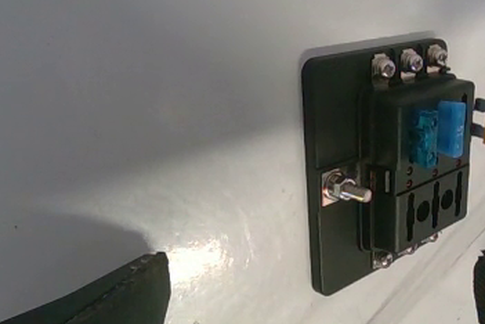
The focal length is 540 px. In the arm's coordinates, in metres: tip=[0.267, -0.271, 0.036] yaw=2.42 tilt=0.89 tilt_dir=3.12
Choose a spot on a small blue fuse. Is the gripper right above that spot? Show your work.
Small blue fuse: pixel (451, 112)
Spot straight below the gripper: (240, 230)
Error right in the picture ≈ 0.071 m
Error up in the picture ≈ 0.030 m
Picture right, in the arm's axes = (cos(yaw), sin(yaw)) = (cos(2.42), sin(2.42)) = (-0.751, 0.661)
Picture up, in the arm's axes = (-sin(yaw), cos(yaw)) = (-0.661, -0.751)
Move = error right × picture right + error up × picture up = 0.071 × (-0.751, 0.661) + 0.030 × (-0.661, -0.751) = (-0.073, 0.024) m
Target = tip + move = (0.267, -0.271) + (-0.073, 0.024) = (0.194, -0.247) m
Distance to move = √((-0.073)² + 0.024²) = 0.077 m
Lined up (within 0.02 m)? 0.077 ≥ 0.02, so no
